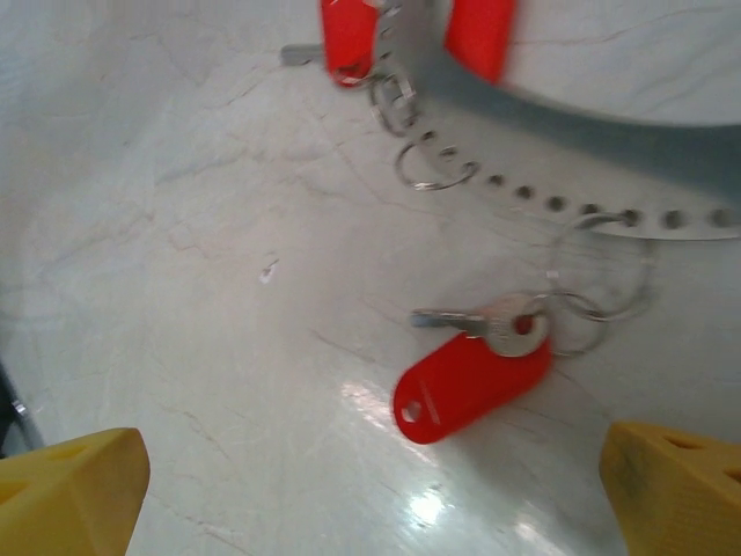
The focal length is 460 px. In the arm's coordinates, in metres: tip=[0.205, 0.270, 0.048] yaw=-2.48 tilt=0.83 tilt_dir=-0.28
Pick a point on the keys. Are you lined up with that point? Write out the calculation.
Keys: at (469, 383)
Going straight down, the gripper lands at: (442, 430)
Gap right in the image ≈ 0.009 m
Gap up in the image ≈ 0.012 m
Image right, in the arm's axes = (cos(yaw), sin(yaw)) = (cos(-2.48), sin(-2.48)) = (-0.789, -0.614)
Image up, in the arm's axes = (-sin(yaw), cos(yaw)) = (0.614, -0.789)
Move = gap right × image right + gap up × image up = 0.009 × (-0.789, -0.614) + 0.012 × (0.614, -0.789) = (0.000, -0.015) m
Goal = tip + move = (0.205, 0.270) + (0.000, -0.015) = (0.205, 0.255) m
Distance to move = √(0.000² + (-0.015)²) = 0.015 m
Lined up (within 0.02 m)? 0.015 < 0.02, so yes
